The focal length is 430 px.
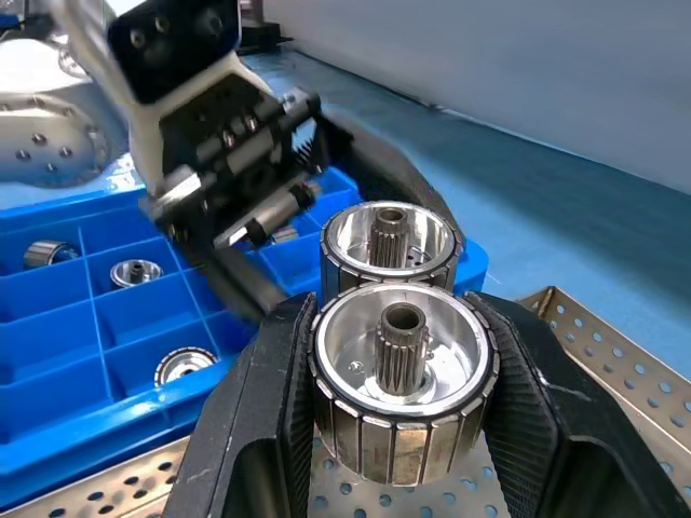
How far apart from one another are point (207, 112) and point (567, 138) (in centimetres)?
56.2

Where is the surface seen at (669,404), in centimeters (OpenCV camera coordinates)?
(19.1, 8.3, 24.6)

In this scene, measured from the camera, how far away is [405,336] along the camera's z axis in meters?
0.068

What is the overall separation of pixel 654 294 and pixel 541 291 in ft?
0.438

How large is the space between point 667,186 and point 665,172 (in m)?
0.018

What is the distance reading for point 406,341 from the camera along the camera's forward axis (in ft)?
0.224

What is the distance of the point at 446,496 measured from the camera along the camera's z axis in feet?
0.705

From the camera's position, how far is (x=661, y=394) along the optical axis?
0.249 m

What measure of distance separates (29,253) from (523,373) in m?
0.349

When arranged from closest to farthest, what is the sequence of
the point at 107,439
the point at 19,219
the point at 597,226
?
the point at 107,439 → the point at 19,219 → the point at 597,226

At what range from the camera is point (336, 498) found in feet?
0.688

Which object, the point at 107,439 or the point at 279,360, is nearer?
the point at 279,360

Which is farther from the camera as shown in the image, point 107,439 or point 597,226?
point 597,226

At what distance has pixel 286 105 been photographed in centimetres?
15.9

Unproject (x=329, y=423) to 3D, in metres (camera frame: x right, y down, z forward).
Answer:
(-0.002, 0.029, 0.075)

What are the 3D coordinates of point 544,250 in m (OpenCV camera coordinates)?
(0.187, -0.009, 0.392)

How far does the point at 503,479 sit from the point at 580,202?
0.472 metres

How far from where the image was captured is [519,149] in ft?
1.956

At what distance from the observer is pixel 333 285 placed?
0.314ft

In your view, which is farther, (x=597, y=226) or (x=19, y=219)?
(x=597, y=226)

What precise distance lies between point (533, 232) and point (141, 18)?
0.391m

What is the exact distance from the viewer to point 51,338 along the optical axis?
0.839 feet

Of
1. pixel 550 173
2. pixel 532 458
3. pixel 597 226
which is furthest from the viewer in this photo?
pixel 550 173
